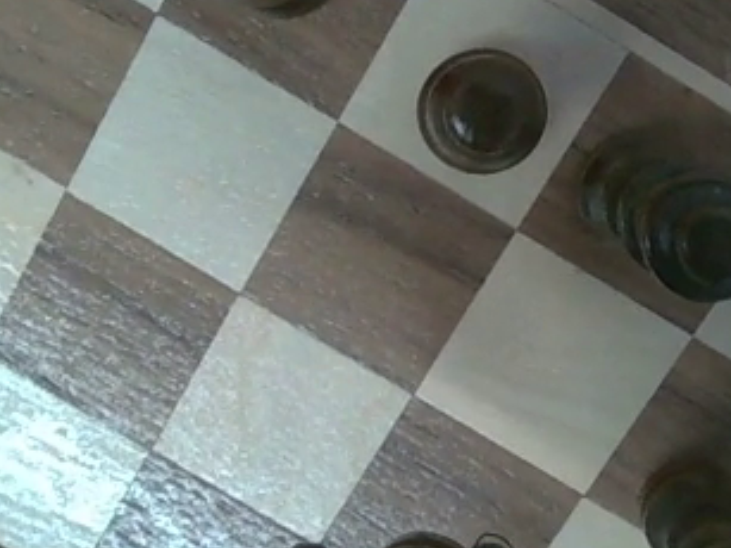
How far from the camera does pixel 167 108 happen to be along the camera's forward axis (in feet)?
0.453

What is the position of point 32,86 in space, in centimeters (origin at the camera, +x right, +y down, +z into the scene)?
(-4.9, -2.8, 13.9)

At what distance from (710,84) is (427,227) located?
0.045 meters

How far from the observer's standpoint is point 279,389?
14.4 cm

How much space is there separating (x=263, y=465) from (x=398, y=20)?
7.1cm

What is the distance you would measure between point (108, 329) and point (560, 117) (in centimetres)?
7.5

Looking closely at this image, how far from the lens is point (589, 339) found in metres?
0.138

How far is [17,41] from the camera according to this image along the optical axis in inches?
5.45

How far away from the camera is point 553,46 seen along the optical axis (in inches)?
5.16

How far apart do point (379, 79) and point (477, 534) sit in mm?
71

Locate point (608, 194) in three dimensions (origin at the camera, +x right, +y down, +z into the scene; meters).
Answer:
(0.031, -0.010, 0.120)

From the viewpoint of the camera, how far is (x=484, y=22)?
13.1 cm

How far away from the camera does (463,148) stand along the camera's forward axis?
0.313 feet

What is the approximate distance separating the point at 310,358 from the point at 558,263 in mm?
40

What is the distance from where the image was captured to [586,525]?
14.4 centimetres

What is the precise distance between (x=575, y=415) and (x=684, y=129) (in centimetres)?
4.5

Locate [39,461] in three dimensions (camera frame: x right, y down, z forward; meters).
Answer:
(-0.052, 0.030, 0.150)

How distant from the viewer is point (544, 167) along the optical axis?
5.29 inches
